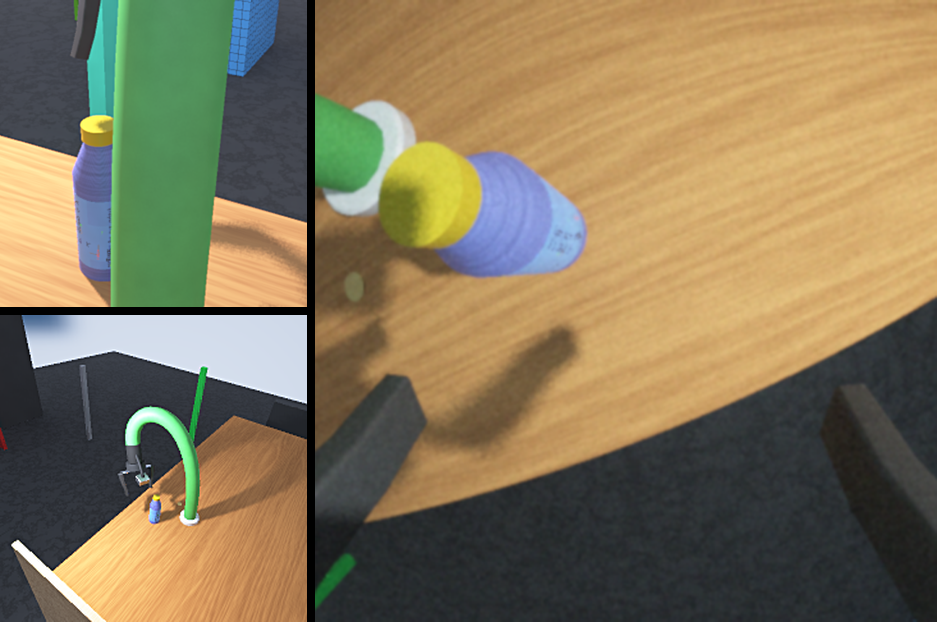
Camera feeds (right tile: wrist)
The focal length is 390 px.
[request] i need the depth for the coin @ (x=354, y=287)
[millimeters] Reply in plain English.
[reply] The z-distance from the camera to the coin @ (x=354, y=287) is 255 millimeters.
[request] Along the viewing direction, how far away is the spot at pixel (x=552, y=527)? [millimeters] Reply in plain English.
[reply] Relative to the camera, the spot at pixel (x=552, y=527) sits at a depth of 1069 millimeters.
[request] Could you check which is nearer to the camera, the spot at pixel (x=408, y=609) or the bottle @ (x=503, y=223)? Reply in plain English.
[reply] From the camera's viewpoint, the closer of the spot at pixel (x=408, y=609) and the bottle @ (x=503, y=223) is the bottle @ (x=503, y=223).
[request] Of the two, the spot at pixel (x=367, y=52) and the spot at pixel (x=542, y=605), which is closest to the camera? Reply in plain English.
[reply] Of the spot at pixel (x=367, y=52) and the spot at pixel (x=542, y=605), nearest the camera position is the spot at pixel (x=367, y=52).
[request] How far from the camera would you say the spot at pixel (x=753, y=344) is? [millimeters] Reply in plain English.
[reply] From where the picture was taken, the spot at pixel (x=753, y=344) is about 244 millimeters away.
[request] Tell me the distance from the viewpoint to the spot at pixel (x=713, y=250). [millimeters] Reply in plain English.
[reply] From where the picture was taken, the spot at pixel (x=713, y=250) is about 239 millimeters away.
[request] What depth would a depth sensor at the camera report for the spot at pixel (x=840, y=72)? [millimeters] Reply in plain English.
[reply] From the viewpoint of this photo, the spot at pixel (x=840, y=72) is 217 millimeters away.
